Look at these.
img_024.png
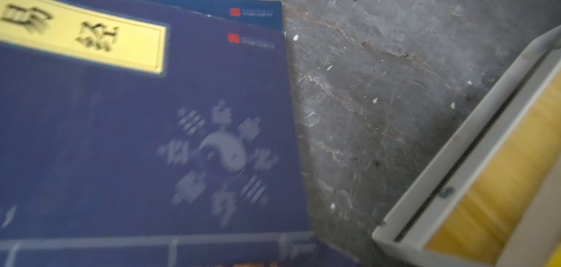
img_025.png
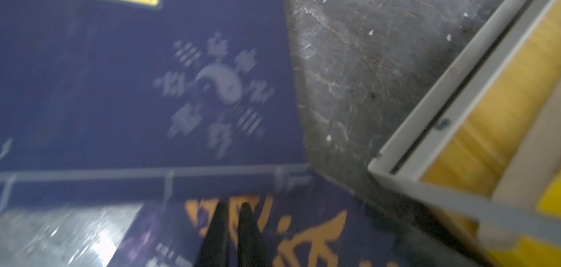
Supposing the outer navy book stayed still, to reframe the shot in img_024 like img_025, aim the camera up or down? down
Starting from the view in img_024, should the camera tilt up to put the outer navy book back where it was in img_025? no
